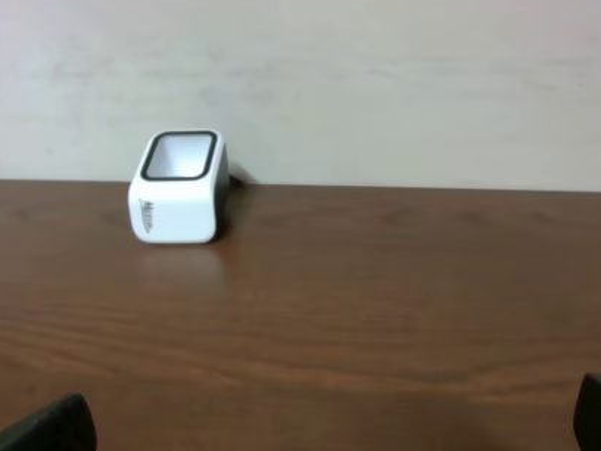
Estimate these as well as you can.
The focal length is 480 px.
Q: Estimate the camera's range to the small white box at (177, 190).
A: Looks like 46.6 centimeters.
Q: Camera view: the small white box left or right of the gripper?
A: The small white box? left.
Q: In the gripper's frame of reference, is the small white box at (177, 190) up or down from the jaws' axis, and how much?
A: You'd move 6.7 centimeters down.
